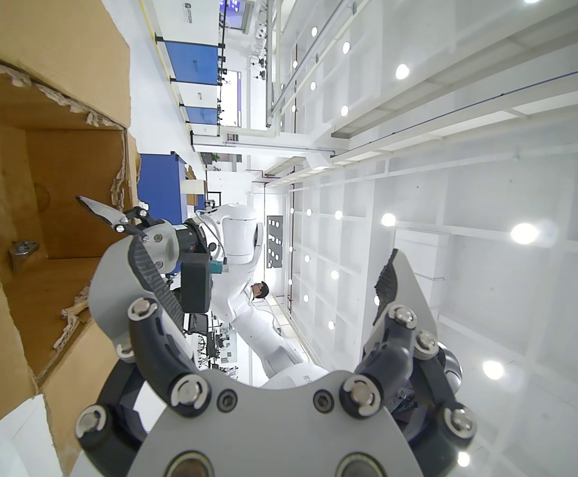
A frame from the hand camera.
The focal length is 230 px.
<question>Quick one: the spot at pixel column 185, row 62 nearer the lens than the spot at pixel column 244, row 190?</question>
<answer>Yep.</answer>
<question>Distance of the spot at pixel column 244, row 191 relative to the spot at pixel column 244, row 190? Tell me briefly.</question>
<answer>Around 0.04 m.</answer>
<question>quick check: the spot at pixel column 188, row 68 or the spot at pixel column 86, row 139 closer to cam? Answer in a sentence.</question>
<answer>I'd say the spot at pixel column 86, row 139.</answer>
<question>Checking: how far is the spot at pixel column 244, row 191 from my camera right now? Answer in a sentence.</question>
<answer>It's about 7.20 m away.</answer>
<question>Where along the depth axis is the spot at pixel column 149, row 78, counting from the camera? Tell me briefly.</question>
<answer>Close to 3.02 m.</answer>
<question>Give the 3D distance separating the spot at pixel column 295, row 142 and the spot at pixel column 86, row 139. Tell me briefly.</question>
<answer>Looks like 6.05 m.</answer>
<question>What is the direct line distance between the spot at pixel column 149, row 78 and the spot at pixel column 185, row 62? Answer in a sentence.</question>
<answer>They're about 1.00 m apart.</answer>
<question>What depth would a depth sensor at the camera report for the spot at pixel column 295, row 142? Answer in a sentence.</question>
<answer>The depth is 5.90 m.</answer>
